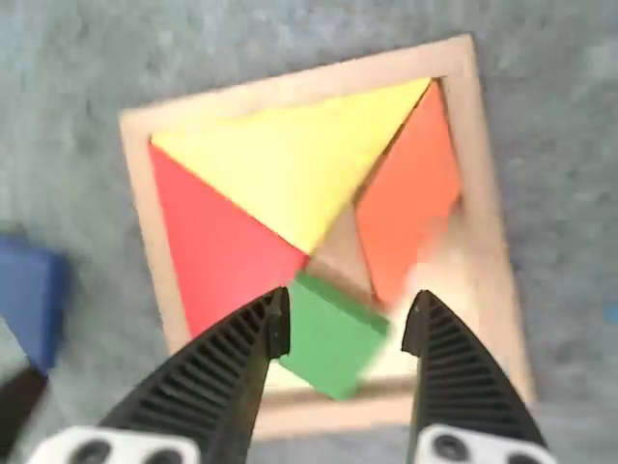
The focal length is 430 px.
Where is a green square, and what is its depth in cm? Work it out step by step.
Position in the image: (333, 333)
Edges: (299, 377), (347, 297)
Apparent span = √((347 − 299)² + (377 − 297)²) = 93 px
True span ≈ 3.4 cm
Distance = focal length × true span / apparent span = 430 × 3.4 / 93 = 15.7 cm
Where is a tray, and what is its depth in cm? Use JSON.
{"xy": [291, 87], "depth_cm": 14.4}
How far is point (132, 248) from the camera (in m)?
0.169
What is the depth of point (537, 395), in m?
0.150
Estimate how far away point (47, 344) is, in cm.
17.0
